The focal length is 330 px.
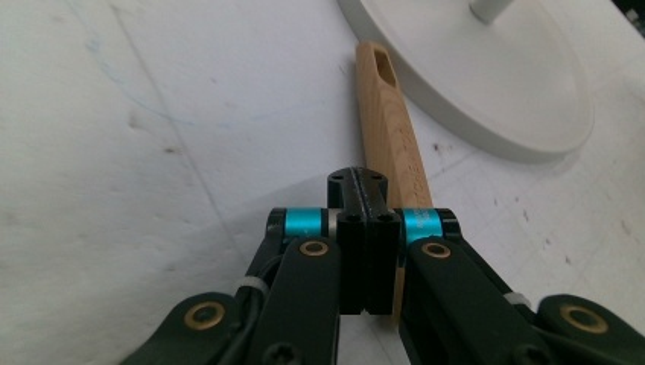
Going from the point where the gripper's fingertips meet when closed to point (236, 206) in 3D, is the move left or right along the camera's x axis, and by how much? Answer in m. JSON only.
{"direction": "left", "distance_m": 0.037}

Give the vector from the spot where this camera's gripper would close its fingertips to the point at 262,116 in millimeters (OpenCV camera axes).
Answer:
(-32, -32, 10)

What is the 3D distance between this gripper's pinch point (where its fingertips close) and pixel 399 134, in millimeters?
31

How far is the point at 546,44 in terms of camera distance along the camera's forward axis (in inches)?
9.71

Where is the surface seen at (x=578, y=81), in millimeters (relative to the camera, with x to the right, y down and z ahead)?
(190, -75, 243)

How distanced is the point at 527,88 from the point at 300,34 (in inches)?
5.68

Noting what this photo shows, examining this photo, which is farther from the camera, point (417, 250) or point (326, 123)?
point (326, 123)

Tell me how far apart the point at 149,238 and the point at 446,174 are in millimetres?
124

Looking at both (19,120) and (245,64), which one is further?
(245,64)

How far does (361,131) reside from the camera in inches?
5.60

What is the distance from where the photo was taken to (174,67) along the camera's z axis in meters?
0.116

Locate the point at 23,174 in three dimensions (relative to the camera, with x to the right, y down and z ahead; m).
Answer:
(-0.077, -0.002, 0.084)

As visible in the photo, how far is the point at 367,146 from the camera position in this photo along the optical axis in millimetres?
132

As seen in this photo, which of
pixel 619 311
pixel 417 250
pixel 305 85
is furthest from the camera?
pixel 619 311

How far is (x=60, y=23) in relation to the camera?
10.5cm

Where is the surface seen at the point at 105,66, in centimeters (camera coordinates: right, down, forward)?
(-7.0, -3.7, 10.5)

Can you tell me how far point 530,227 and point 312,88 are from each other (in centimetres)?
12.7

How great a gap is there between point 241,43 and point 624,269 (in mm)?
233

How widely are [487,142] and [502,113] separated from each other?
0.069ft

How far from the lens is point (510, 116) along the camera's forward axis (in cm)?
17.7

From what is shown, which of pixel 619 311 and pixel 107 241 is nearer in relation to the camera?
pixel 107 241

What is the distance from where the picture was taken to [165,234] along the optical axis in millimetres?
93

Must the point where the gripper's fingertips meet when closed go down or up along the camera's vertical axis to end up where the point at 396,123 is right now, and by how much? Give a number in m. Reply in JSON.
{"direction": "up", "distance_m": 0.029}

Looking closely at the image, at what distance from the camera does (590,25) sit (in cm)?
36.0

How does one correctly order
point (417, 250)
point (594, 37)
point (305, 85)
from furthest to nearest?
point (594, 37) → point (305, 85) → point (417, 250)

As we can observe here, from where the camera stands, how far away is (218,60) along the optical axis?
125 mm

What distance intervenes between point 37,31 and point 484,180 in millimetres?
185
